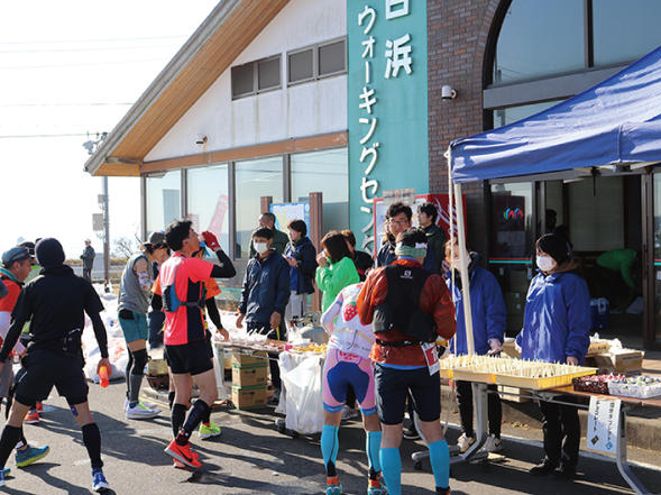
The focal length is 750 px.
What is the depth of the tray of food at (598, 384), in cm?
562.1
